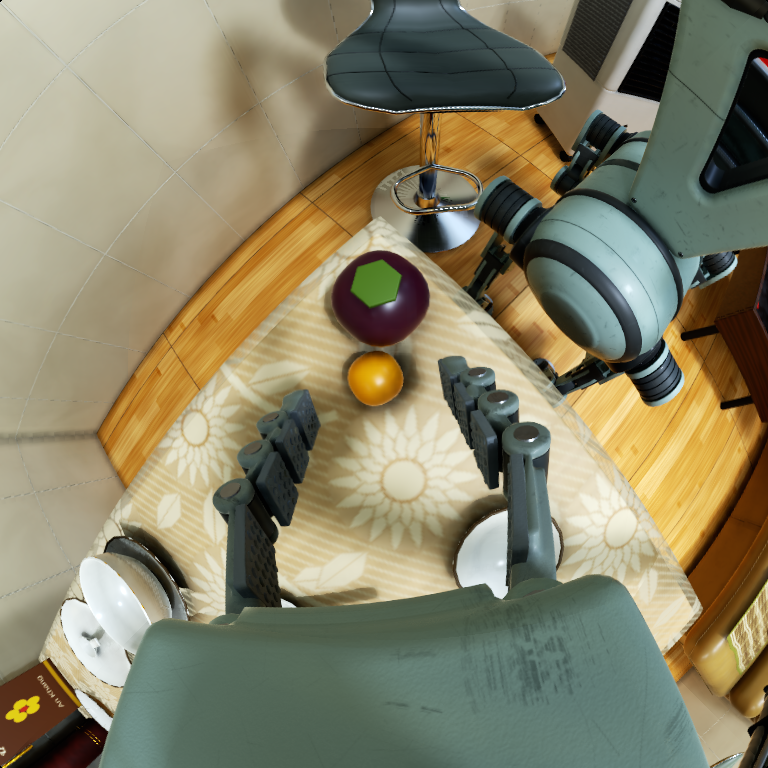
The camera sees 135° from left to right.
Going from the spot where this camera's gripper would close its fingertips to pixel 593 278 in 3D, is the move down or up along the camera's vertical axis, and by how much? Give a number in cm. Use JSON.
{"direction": "up", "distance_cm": 14.0}

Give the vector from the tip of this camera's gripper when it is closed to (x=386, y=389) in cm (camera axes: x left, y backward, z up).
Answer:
(-0.5, -4.2, 0.8)

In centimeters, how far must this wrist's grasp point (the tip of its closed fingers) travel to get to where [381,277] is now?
7.2

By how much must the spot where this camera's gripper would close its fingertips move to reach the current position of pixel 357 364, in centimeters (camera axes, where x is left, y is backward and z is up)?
(1.3, -4.4, 2.3)

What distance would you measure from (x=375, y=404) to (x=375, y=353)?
0.031 meters

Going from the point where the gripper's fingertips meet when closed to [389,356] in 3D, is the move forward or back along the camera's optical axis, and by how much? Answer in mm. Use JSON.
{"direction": "forward", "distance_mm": 48}

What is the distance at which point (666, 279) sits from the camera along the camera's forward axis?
1.009 ft

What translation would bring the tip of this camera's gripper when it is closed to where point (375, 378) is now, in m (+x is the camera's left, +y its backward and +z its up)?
(0.002, -0.039, 0.015)

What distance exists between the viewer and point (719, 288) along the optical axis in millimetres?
867

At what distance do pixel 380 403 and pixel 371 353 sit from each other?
31 mm

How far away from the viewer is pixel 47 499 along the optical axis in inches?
24.70

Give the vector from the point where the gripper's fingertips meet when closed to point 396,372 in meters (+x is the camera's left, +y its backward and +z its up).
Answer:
(-0.011, -0.044, 0.018)

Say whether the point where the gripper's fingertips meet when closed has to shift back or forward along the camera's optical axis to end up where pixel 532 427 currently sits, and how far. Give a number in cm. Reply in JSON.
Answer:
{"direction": "back", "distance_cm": 6.0}

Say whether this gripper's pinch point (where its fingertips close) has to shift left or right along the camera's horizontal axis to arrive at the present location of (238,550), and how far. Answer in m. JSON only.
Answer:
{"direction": "left", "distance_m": 0.034}

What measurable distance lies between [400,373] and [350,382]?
31 mm

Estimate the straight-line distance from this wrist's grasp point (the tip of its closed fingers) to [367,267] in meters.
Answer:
0.078

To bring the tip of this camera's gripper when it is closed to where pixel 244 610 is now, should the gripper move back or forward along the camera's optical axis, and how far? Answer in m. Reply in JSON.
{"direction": "back", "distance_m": 0.104}

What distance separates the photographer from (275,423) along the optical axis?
0.434 feet

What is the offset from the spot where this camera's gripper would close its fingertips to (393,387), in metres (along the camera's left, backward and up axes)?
(-0.009, -0.043, 0.010)

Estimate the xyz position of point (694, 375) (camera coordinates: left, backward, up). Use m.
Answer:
(-1.212, -0.865, 0.033)
